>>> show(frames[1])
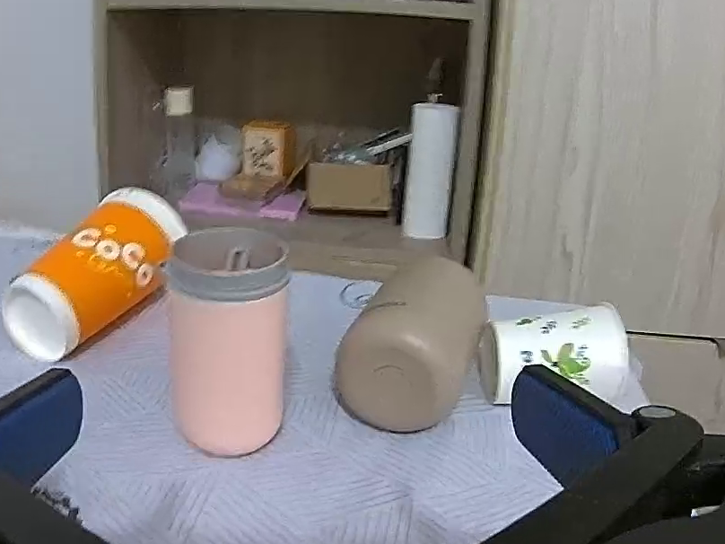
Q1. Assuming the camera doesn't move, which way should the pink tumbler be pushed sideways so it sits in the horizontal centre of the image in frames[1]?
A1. right

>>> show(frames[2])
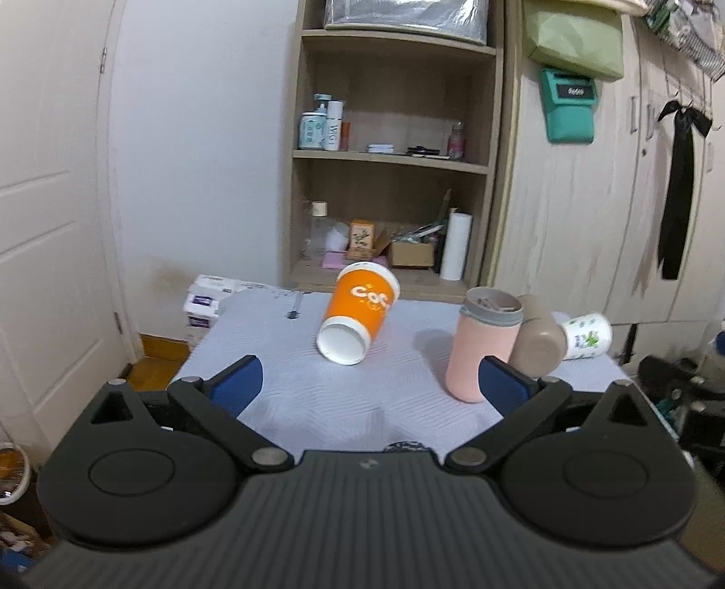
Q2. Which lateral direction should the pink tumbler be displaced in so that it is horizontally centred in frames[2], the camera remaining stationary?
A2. left

